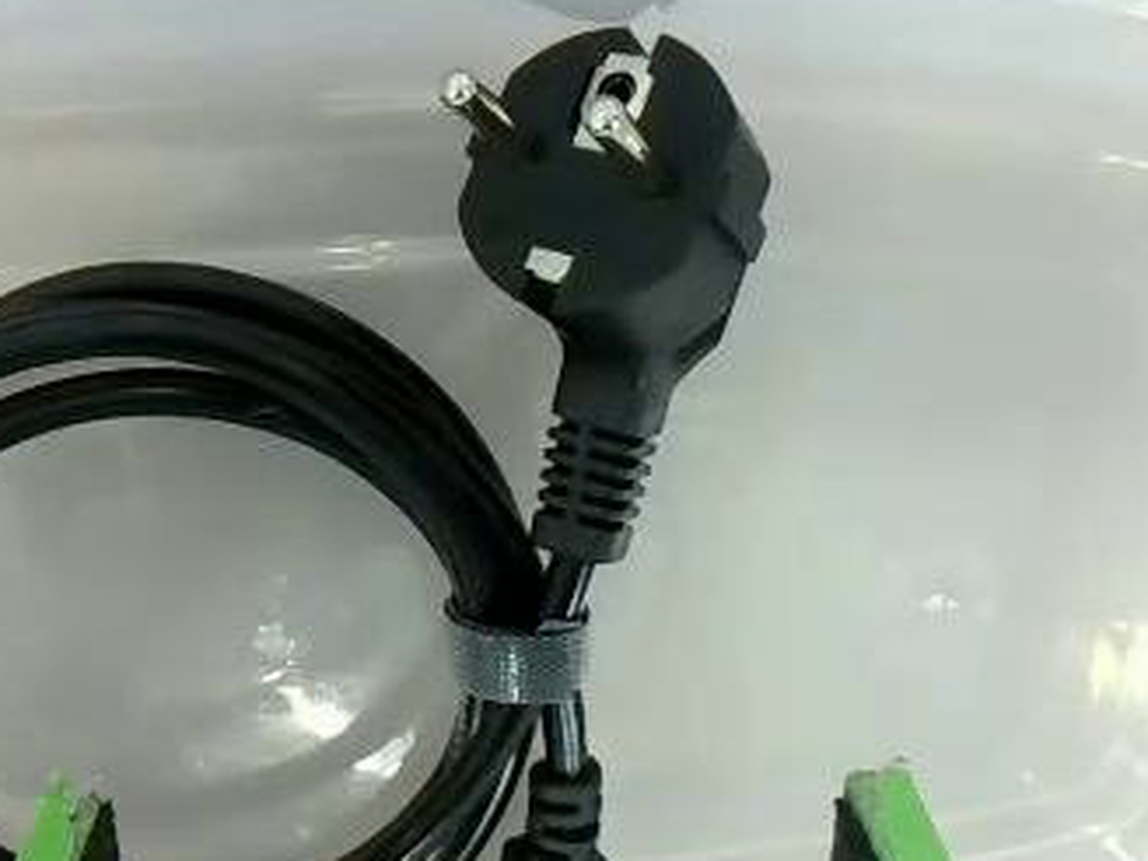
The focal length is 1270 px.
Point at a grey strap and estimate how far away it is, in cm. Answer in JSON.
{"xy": [502, 666], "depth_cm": 17.3}
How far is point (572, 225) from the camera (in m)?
0.150
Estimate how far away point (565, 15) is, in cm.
16.5
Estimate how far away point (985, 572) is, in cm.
21.8
